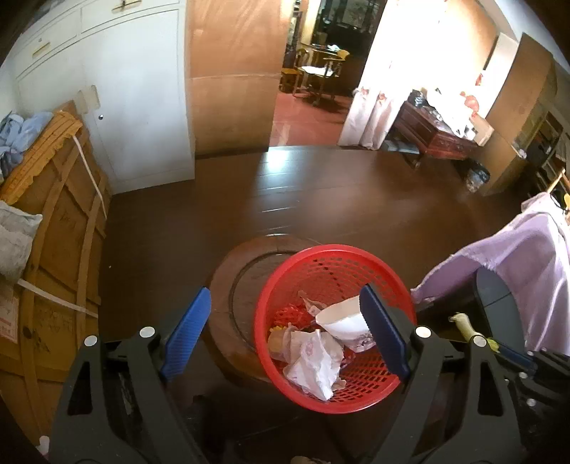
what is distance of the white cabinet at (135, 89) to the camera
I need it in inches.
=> 22.2
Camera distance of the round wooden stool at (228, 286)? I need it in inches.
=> 15.5
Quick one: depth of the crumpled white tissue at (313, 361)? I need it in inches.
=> 9.3
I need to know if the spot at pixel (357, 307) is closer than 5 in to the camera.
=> no
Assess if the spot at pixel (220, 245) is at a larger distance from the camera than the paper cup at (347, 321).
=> yes
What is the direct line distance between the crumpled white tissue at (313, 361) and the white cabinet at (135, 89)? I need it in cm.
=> 98.1
